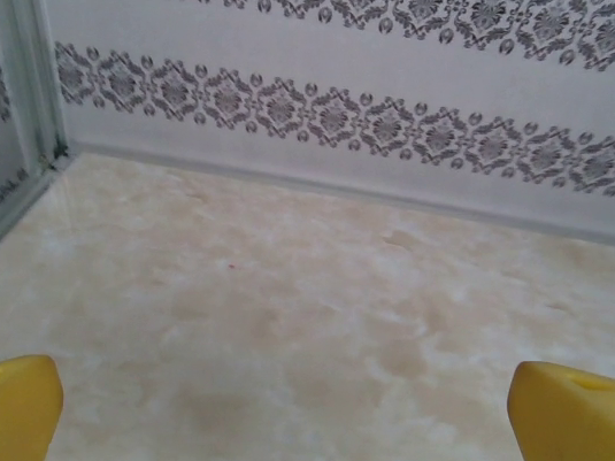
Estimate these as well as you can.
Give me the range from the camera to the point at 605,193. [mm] Around 536 mm.
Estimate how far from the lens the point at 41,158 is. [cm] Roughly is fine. It's roughly 51 cm from the lens.
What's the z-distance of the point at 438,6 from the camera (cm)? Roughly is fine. About 42 cm.
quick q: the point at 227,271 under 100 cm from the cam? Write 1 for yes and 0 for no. 1
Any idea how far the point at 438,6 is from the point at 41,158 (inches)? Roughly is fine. Estimated: 18 in.
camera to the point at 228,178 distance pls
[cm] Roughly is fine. The depth is 50 cm.
